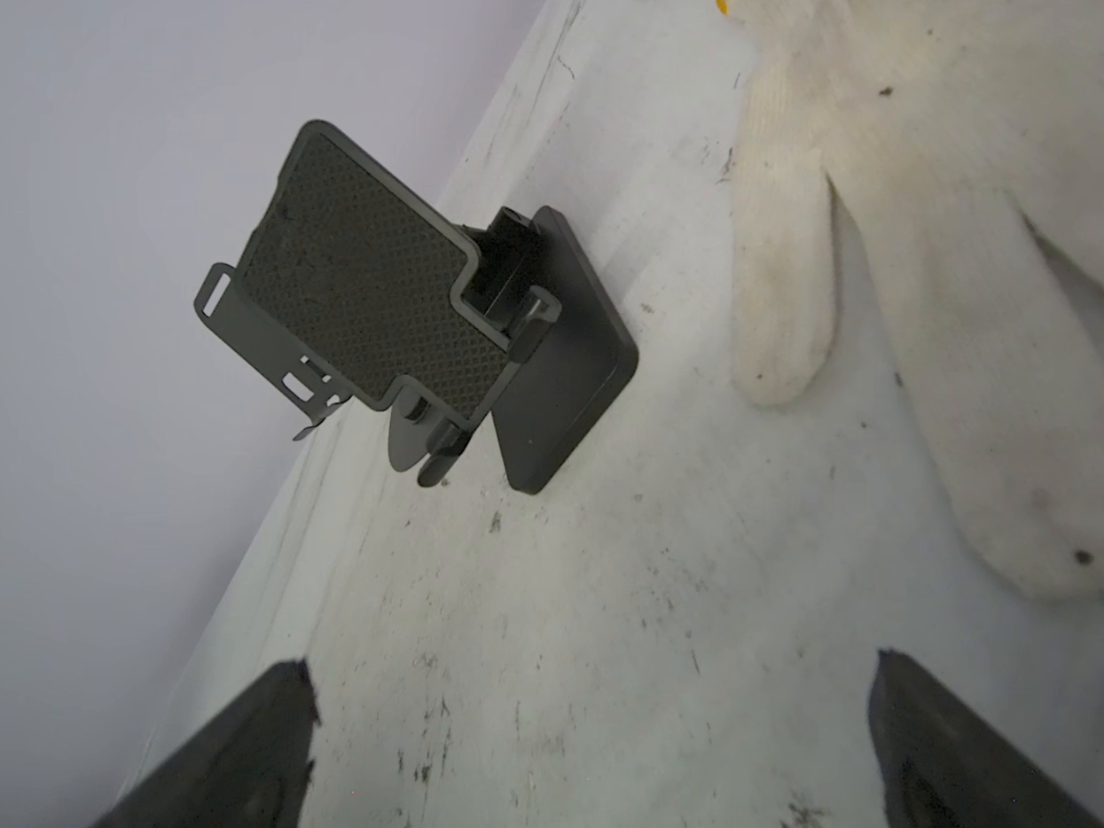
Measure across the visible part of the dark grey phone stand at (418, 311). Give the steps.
Real size ≈ 12.9 cm
Edge pixels: (256, 227), (604, 408)
Size in the image = √((604 − 256)² + (408 − 227)²) = 392 px
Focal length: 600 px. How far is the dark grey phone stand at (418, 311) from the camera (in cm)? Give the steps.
Distance from the camera = focal length × real size ÷ size in the image = 600 × 12.9 ÷ 392 = 19.7 cm
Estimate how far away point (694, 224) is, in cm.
20.5
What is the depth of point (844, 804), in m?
0.11
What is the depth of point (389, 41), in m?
0.41
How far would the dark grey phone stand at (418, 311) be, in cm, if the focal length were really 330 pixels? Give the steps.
Distance from the camera = focal length × real size ÷ size in the image = 330 × 12.9 ÷ 392 = 10.9 cm
